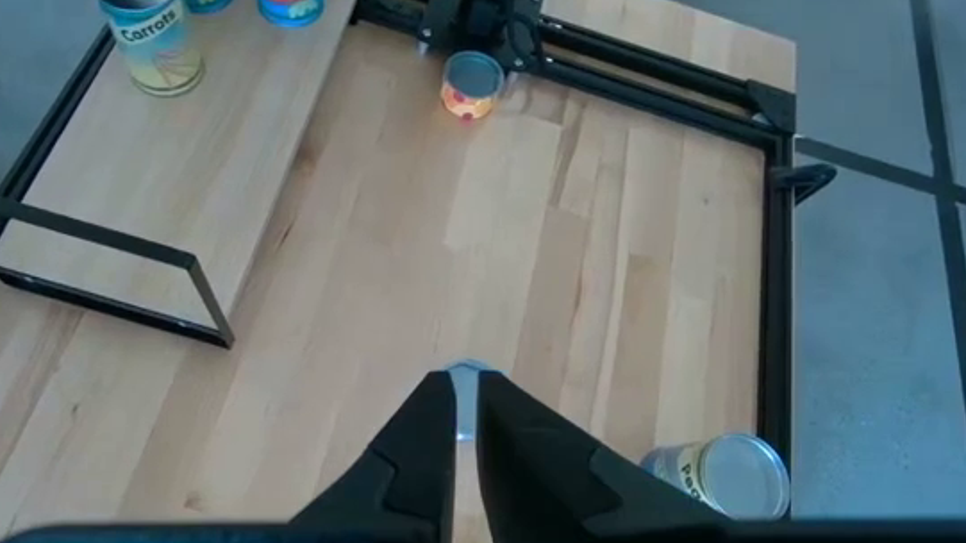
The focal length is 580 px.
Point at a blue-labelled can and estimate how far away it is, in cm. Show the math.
Position in the image: (145, 11)
Opposite edges: (116, 45), (186, 23)
Size in pixels = sqrt((186 - 116)^2 + (45 - 23)^2) = 73 px
Actual size ≈ 6.1 cm
Distance from the camera = focal length * actual size / size in pixels = 580 * 6.1 / 73 = 48.5 cm
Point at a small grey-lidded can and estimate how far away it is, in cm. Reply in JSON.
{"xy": [729, 472], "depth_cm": 43.0}
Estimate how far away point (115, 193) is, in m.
0.495
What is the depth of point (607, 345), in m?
0.559
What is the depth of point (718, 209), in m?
0.635
